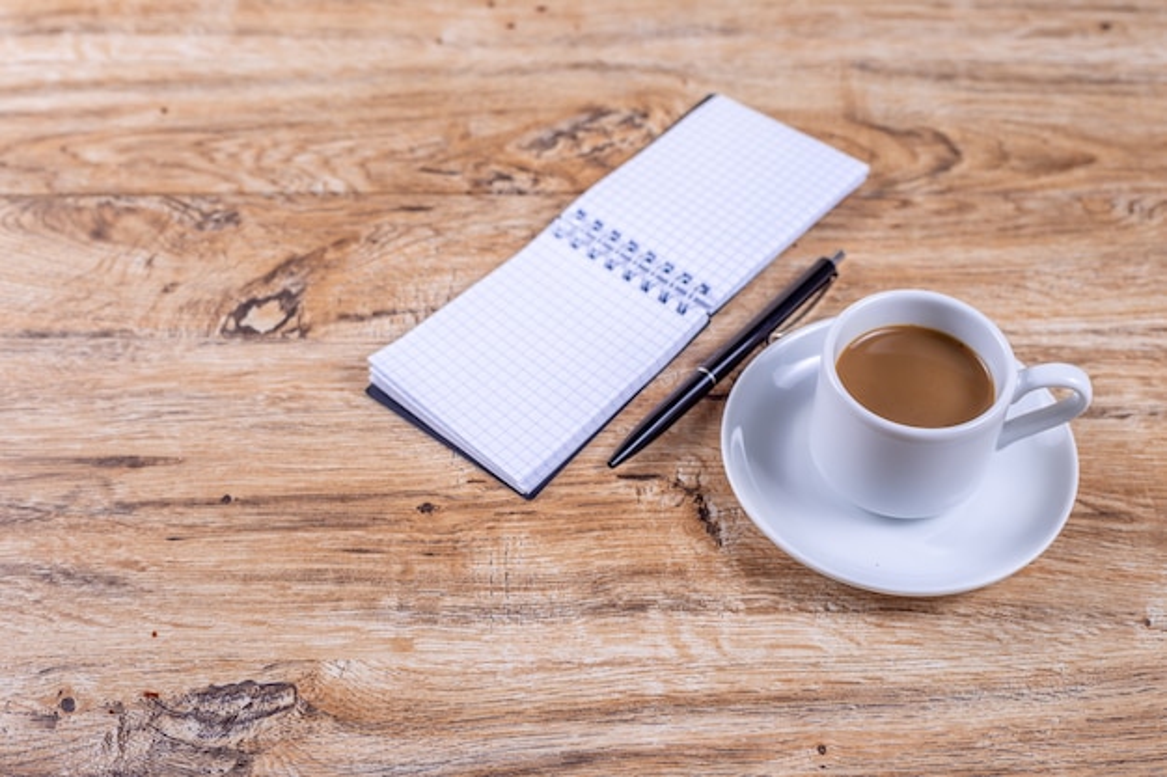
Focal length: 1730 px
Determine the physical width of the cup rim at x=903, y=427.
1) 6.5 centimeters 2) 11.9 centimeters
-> 1) 6.5 centimeters
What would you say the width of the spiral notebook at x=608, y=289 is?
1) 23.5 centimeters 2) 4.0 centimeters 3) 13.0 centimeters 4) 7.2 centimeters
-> 4) 7.2 centimeters
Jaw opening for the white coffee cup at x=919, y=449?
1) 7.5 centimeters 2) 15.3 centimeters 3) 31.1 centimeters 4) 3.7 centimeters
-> 1) 7.5 centimeters
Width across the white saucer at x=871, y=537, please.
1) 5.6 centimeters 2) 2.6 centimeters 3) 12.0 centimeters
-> 3) 12.0 centimeters
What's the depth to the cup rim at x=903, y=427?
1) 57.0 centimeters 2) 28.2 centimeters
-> 1) 57.0 centimeters
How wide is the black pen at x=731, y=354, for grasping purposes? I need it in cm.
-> 0.9 centimeters.
